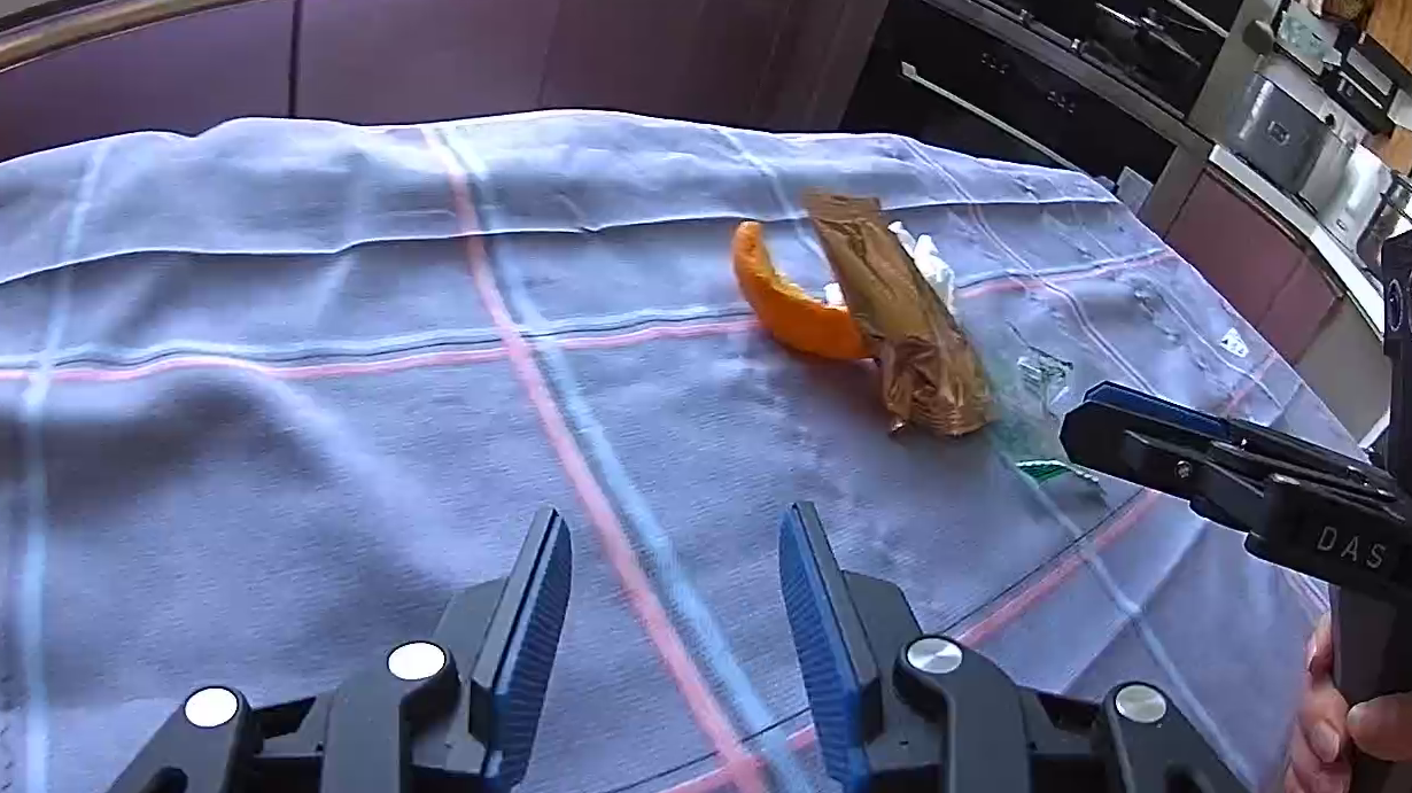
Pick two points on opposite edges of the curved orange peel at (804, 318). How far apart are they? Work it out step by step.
Physical span ~ 6.4 cm
Edge pixels: (731, 248), (850, 362)
Span in the image = sqrt((850 - 731)**2 + (362 - 248)**2) = 165 px
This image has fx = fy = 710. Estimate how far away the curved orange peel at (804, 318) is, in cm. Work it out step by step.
Depth = focal length * physical span / span in the image = 710 * 6.4 / 165 = 27.5 cm
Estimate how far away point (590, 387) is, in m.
0.230
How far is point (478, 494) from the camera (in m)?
0.185
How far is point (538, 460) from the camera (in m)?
0.201
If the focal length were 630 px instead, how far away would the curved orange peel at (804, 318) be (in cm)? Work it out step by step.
Depth = focal length * physical span / span in the image = 630 * 6.4 / 165 = 24.4 cm
